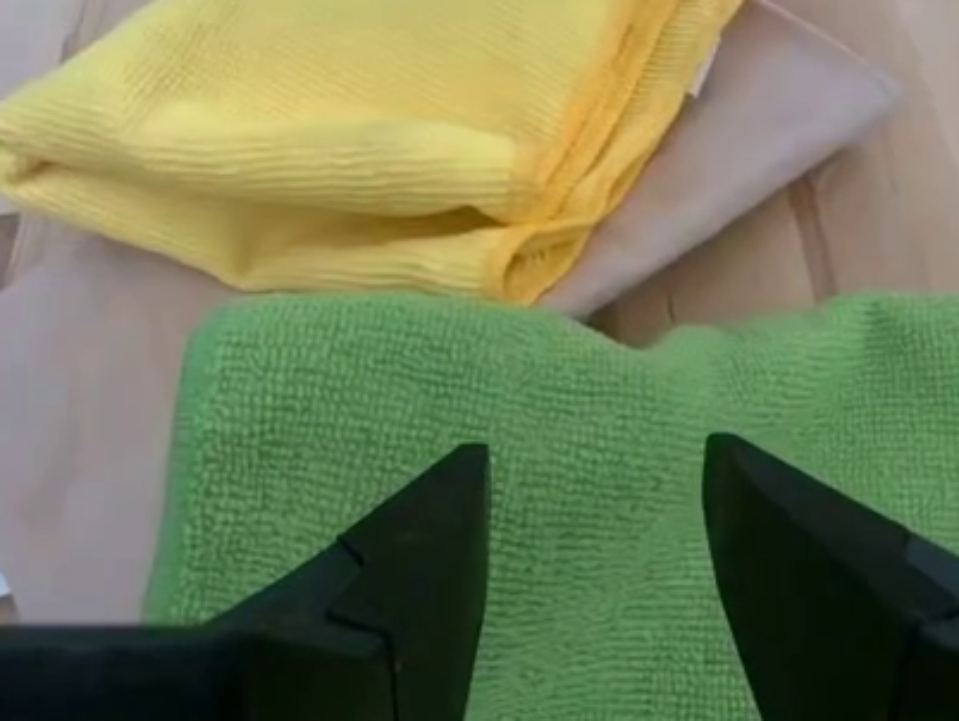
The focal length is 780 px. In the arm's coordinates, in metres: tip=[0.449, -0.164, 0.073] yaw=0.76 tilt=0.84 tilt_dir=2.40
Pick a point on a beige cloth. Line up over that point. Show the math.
Beige cloth: at (22, 387)
Spot straight below the gripper: (604, 584)
Gap right in the picture ≈ -0.156 m
Gap up in the picture ≈ 0.055 m
Picture right, in the arm's axes = (cos(yaw), sin(yaw)) = (cos(0.76), sin(0.76)) = (0.725, 0.689)
Picture up, in the arm's axes = (-sin(yaw), cos(yaw)) = (-0.689, 0.725)
Move = gap right × picture right + gap up × picture up = -0.156 × (0.725, 0.689) + 0.055 × (-0.689, 0.725) = (-0.151, -0.068) m
Target = tip + move = (0.449, -0.164) + (-0.151, -0.068) = (0.298, -0.232) m
Length of the move = √((-0.151)² + (-0.068)²) = 0.166 m
Lined up before the move (within 0.02 m)? 0.166 ≥ 0.02, so no
